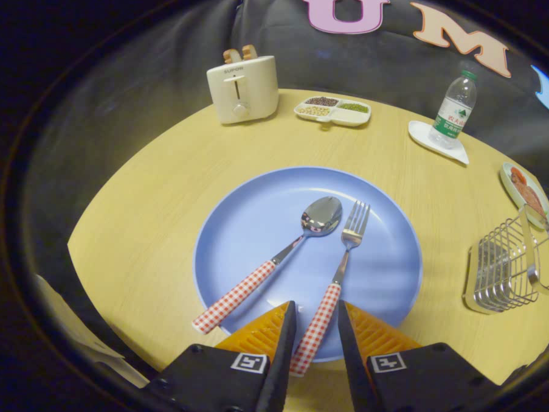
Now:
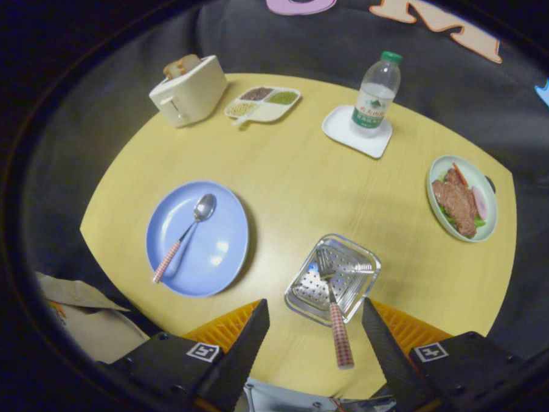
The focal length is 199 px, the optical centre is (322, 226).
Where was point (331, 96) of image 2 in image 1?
[393, 113]
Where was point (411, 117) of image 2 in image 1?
[462, 134]
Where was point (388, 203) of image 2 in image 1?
[491, 203]
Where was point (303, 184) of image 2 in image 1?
[424, 185]
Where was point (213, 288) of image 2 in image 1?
hidden
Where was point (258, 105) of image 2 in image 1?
[333, 110]
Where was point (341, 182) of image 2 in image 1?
[453, 184]
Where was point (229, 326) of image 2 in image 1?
on the gripper
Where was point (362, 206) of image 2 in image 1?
[478, 206]
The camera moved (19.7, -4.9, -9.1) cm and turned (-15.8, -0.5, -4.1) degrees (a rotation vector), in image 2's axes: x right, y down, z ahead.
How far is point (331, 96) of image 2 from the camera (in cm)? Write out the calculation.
Same point in image 1: (393, 113)
Lens distortion: too large to triangulate
Depth by eye ≈ 39.9 cm
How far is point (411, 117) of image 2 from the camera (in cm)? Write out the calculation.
Same point in image 1: (462, 134)
Lens distortion: too large to triangulate
Depth by eye ≈ 39.6 cm
